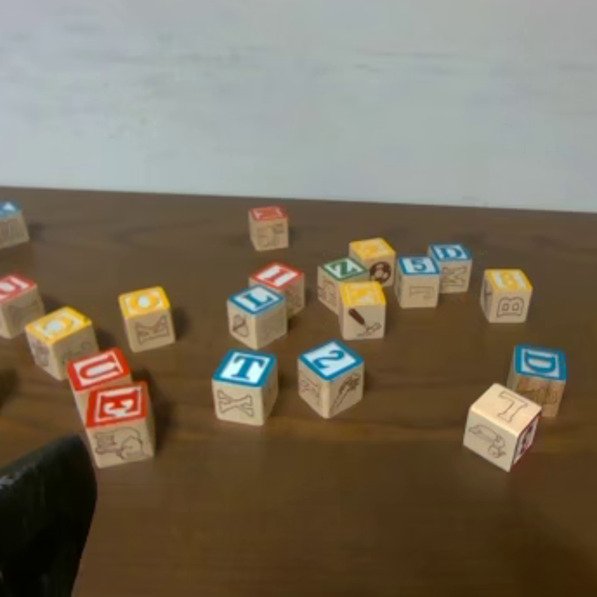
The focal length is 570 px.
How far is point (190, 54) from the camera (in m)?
0.549
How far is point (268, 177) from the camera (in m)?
0.614
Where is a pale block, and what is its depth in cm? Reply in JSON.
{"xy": [504, 415], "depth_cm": 30.6}
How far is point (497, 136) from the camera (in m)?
0.592
